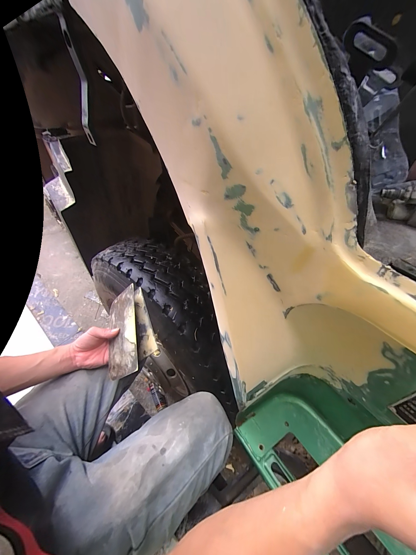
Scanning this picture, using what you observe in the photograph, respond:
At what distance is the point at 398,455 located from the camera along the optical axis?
0.153 metres

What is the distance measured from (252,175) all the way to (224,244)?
0.080 metres

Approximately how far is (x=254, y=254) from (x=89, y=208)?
112.0 cm

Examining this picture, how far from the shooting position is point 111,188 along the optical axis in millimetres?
1086

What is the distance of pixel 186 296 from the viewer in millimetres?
725

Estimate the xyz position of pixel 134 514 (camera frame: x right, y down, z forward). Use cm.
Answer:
(-11.5, 37.1, 33.7)

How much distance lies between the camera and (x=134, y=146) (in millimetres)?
918

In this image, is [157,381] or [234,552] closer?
[234,552]

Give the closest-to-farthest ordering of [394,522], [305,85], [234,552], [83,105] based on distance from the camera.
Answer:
[394,522] → [305,85] → [234,552] → [83,105]

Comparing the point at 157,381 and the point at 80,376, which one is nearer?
the point at 80,376

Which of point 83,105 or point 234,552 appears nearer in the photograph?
point 234,552

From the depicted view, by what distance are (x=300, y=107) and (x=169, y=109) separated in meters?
0.121

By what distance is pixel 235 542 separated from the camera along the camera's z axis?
208 mm

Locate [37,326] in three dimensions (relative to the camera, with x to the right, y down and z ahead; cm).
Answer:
(-66.5, 19.0, 83.8)

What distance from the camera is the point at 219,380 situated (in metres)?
0.713

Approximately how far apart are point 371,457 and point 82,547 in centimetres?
42.2

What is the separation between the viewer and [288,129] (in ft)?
0.633

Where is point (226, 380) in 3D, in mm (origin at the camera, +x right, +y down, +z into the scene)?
(60, 339, 707)

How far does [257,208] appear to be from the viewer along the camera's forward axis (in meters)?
0.223

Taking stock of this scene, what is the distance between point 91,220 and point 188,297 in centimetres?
77.7

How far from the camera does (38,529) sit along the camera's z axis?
0.747 feet

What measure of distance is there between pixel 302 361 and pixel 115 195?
3.696 feet

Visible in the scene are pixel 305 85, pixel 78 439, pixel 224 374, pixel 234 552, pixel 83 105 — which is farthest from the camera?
pixel 224 374
